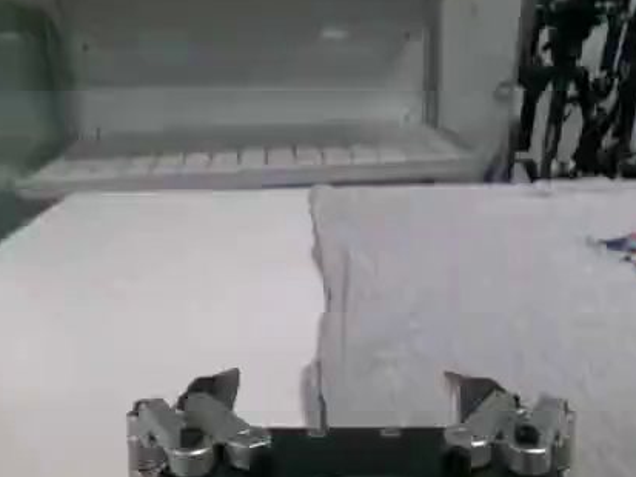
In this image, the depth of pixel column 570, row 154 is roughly 46 inches.
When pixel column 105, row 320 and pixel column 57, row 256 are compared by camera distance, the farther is pixel column 57, row 256.
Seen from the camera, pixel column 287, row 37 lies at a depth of 50 inches.
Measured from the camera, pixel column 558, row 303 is 15 inches away.
